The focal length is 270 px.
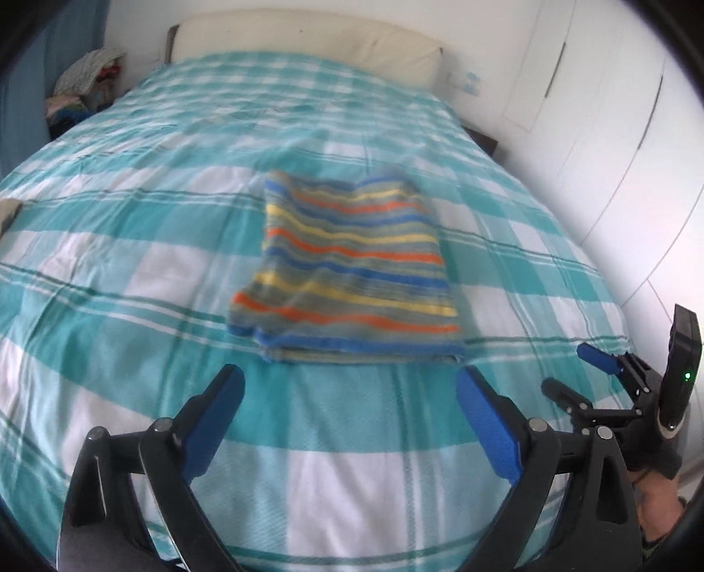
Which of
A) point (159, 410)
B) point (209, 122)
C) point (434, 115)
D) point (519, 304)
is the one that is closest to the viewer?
point (159, 410)

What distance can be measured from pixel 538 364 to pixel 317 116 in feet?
2.594

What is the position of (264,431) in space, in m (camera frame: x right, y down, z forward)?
(-0.055, 0.091, 0.152)

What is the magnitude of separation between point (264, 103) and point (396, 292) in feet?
2.819

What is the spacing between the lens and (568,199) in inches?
39.50

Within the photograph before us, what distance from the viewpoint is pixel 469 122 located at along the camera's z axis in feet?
4.741

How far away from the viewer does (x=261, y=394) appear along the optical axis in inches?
6.67

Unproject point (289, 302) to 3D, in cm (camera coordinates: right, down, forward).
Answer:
(-4.3, 0.9, 19.7)

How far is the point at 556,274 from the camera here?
1.156ft

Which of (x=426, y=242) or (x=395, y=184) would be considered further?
(x=395, y=184)

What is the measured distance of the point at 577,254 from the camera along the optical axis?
0.411 meters

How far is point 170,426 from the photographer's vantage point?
0.214ft

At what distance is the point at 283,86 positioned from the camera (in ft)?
3.009

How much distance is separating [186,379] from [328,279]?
136 mm

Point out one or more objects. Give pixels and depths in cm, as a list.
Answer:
- folded striped garment (347,263): 23.7 cm
- checked bed (131,263): 20.8 cm

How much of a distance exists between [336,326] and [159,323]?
0.147 metres

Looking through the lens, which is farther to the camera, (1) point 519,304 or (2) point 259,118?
(2) point 259,118

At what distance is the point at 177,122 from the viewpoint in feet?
1.613
